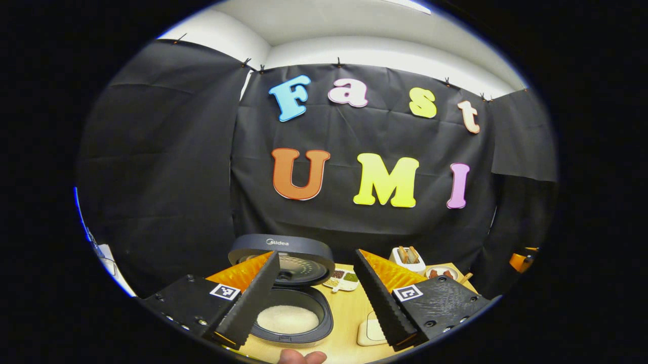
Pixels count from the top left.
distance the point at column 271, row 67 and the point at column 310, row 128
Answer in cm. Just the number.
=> 66.3
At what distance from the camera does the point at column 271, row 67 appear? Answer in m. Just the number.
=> 0.821
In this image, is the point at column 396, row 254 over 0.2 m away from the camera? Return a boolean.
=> True
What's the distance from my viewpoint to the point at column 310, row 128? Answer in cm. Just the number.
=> 82.5
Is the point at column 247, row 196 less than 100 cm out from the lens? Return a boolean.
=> True
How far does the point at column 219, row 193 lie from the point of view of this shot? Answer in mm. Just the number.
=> 753
